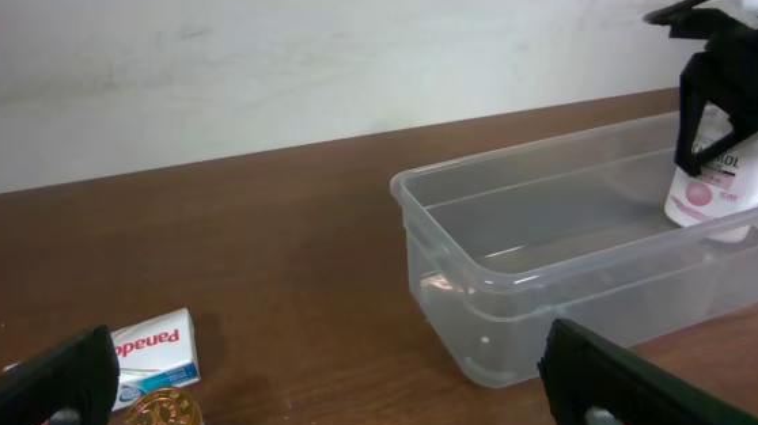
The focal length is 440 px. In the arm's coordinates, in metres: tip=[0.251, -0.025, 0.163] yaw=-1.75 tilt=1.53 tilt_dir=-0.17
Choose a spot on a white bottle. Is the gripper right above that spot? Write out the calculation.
White bottle: pixel (717, 182)
Going straight down, the gripper lands: below the picture
Error right in the picture ~ 0.294 m
Error up in the picture ~ 0.239 m
Picture right, in the arm's axes = (cos(yaw), sin(yaw)) = (cos(-1.75), sin(-1.75)) = (-0.178, -0.984)
Picture up, in the arm's axes = (-sin(yaw), cos(yaw)) = (0.984, -0.178)
Move = error right * picture right + error up * picture up = 0.294 * (-0.178, -0.984) + 0.239 * (0.984, -0.178) = (0.183, -0.332) m
Goal = tip + move = (0.251, -0.025) + (0.183, -0.332) = (0.434, -0.357) m
Distance to move = sqrt(0.183**2 + (-0.332)**2) = 0.379 m
Lined up (within 0.02 m)? 0.379 >= 0.02, so no
